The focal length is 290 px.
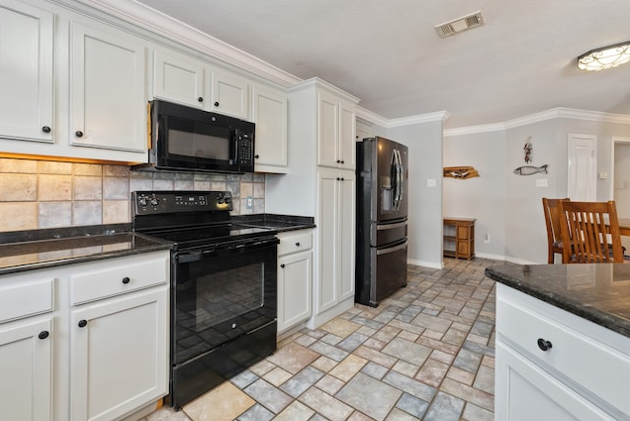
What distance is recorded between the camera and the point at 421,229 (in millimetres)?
4616

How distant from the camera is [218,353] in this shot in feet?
5.79

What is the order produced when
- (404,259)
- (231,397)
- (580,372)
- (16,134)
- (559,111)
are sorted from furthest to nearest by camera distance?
(559,111) → (404,259) → (231,397) → (16,134) → (580,372)

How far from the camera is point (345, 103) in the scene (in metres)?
2.82

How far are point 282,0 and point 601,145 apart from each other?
522 cm

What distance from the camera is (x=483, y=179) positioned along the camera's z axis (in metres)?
5.21

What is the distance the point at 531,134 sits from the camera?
4568 millimetres

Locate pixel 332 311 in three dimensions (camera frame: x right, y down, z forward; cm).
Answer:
(17, 97, 277)

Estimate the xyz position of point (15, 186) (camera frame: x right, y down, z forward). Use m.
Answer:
(-1.62, -0.13, 1.57)

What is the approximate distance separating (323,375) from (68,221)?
1837 millimetres

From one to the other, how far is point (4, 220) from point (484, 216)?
5975 mm

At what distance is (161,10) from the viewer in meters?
1.91

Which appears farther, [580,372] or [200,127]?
[200,127]

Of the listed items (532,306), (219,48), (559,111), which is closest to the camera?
(532,306)

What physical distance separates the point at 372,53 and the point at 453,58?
76cm

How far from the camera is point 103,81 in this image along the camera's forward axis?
1.60 m

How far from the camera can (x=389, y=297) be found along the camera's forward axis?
129 inches

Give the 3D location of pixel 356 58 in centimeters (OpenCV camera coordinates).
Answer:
(38, -137, 262)

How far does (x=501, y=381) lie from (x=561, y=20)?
244 cm

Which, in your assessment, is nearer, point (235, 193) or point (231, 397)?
point (231, 397)

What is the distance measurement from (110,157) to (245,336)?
1372 mm

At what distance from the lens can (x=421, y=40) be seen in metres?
2.30

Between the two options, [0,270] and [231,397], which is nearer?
[0,270]
